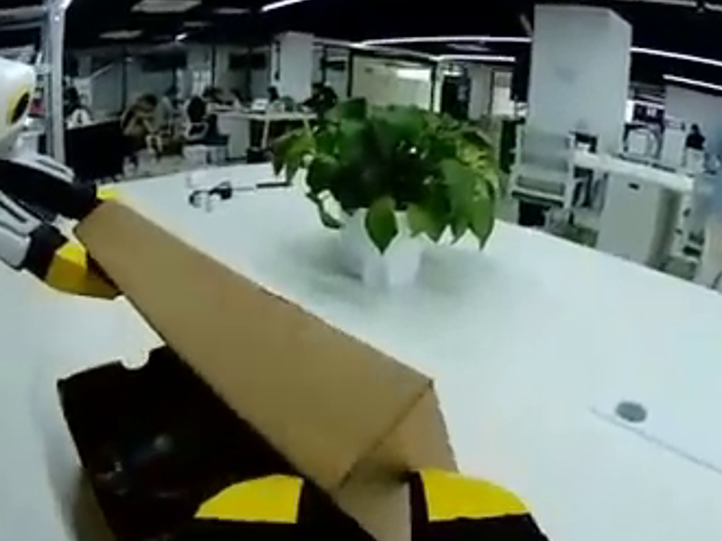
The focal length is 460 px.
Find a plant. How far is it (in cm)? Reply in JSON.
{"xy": [392, 180], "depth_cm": 65.4}
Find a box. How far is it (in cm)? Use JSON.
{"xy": [173, 454], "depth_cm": 33.5}
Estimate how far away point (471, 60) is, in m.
5.564
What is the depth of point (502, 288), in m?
0.761
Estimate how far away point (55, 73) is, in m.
1.593
